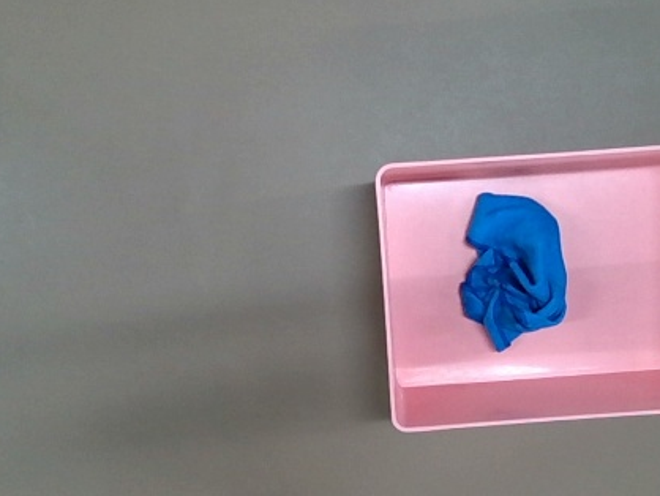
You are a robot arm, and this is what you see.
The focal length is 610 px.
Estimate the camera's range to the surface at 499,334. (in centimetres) 60 centimetres.
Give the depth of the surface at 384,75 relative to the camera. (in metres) Somewhere near 0.61 metres.
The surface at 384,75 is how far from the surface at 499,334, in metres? Looks like 0.28 metres.
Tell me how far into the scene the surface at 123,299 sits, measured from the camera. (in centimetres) Roughly 64 centimetres from the viewpoint.
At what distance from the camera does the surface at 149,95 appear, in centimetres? It's roughly 62 centimetres from the lens.
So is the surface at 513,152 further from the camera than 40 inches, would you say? No.
